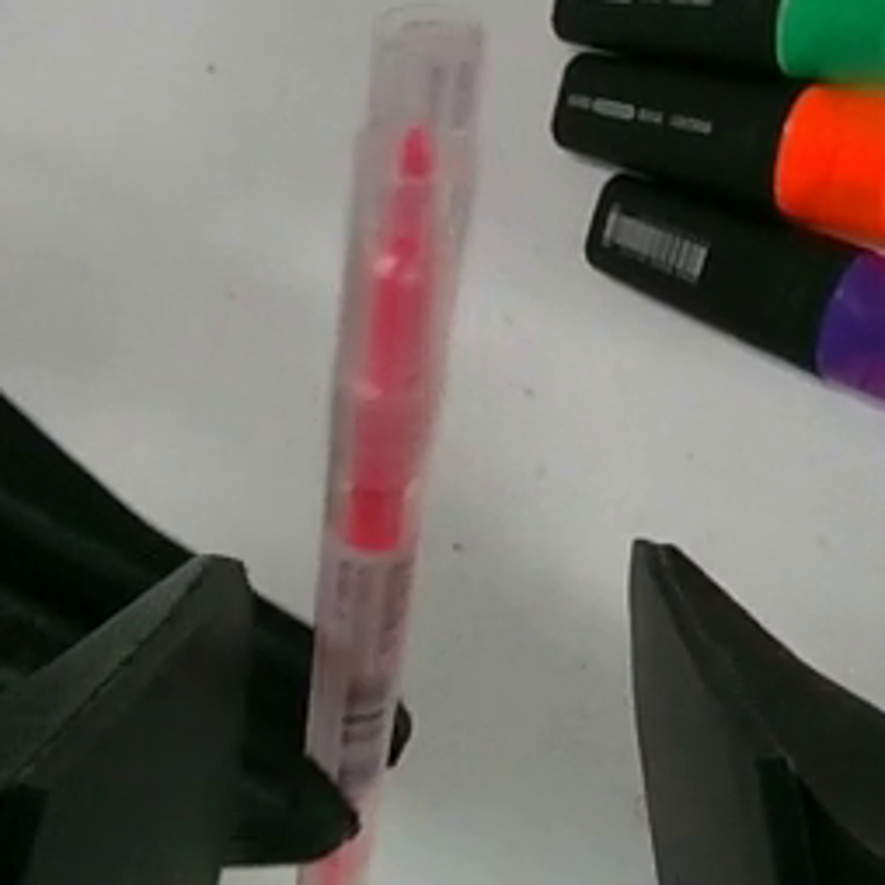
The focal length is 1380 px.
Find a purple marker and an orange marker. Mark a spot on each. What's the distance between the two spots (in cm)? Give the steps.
Purple marker: at (879, 329), depth ≈ 26.0 cm
Orange marker: at (848, 162), depth ≈ 26.6 cm
Offset in the image plane ≈ 3.3 cm
Depth offset = 26.6 - 26.0 = 0.6 cm
Straight-line distance = √(offset in the image plane² + depth offset²) = √(3.3² + 0.6²) = 3.4 cm
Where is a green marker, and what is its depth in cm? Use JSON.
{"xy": [796, 8], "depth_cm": 27.5}
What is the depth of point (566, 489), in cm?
34.1
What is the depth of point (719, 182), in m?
0.293
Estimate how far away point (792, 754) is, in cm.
8.8
